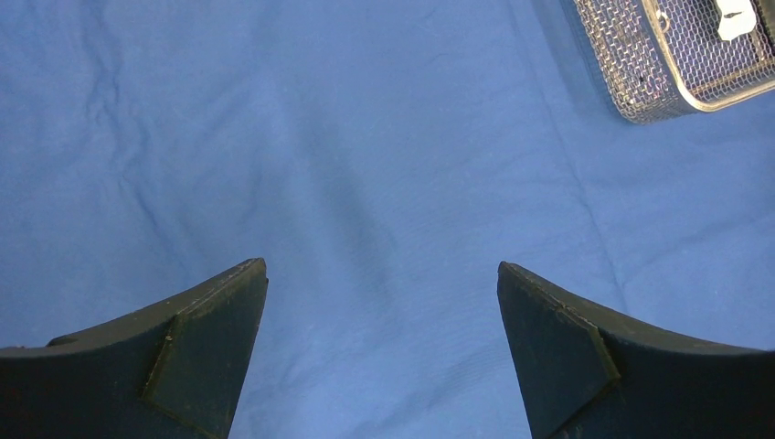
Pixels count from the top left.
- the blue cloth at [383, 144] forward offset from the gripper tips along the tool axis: 16 cm
